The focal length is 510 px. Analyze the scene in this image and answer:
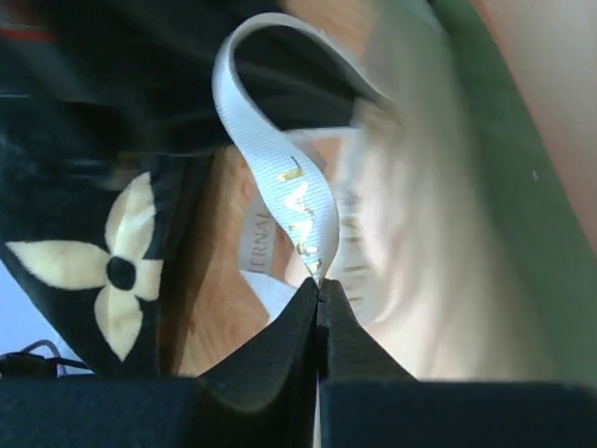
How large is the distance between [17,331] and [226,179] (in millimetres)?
594

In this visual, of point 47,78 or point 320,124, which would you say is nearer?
point 47,78

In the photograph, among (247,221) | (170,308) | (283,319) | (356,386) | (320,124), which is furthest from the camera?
(170,308)

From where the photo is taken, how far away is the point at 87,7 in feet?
0.430

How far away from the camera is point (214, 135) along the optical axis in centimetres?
19.6

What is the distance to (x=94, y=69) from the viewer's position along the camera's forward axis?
14.2cm

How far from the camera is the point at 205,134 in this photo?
0.637ft

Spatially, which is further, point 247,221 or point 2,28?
point 247,221

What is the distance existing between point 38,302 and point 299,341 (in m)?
0.402

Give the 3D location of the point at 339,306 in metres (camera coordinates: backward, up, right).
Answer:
(-0.117, -0.019, 0.010)

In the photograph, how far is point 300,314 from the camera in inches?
4.36

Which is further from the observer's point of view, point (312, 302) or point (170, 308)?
point (170, 308)

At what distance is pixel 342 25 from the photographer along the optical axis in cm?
34.3

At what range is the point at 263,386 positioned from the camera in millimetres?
73

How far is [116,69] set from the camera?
0.148 metres

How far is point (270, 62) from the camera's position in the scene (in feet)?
0.550

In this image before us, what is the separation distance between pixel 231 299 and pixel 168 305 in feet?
0.436

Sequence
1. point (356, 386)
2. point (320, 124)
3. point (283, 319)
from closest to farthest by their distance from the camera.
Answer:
point (356, 386)
point (283, 319)
point (320, 124)

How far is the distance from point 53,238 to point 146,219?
2.84 inches

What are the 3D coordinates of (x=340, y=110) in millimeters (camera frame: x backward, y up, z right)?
(-191, 42, 16)

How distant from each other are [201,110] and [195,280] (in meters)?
0.321

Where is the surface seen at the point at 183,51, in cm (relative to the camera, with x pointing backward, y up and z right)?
(-15.0, 4.9, -3.3)

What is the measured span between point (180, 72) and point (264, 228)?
0.770ft
